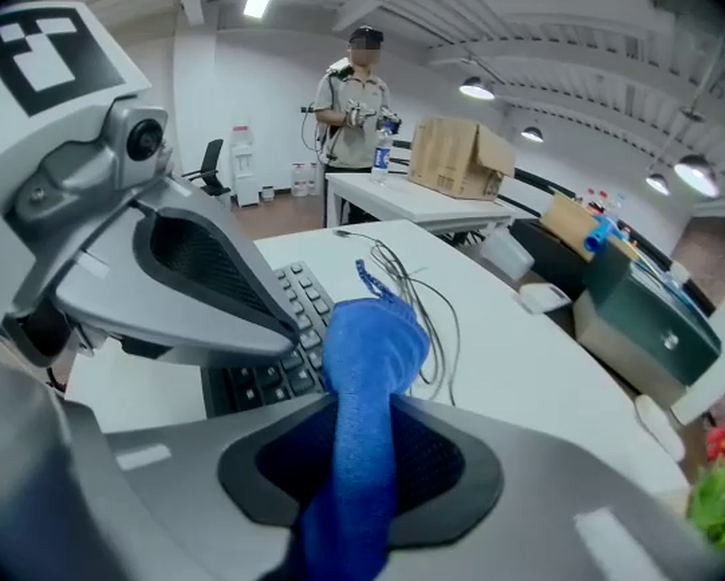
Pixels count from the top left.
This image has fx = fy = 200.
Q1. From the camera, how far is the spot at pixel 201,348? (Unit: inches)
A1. 2.5 in or so.

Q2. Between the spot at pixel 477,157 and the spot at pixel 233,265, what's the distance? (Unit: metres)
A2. My estimate is 0.861 m.

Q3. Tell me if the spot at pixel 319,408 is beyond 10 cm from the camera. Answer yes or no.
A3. No.

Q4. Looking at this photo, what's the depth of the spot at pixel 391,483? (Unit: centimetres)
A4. The spot at pixel 391,483 sits about 6.6 cm away.

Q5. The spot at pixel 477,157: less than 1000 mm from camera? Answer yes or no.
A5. Yes.

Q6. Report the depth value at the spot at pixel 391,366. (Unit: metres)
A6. It's 0.105 m away.

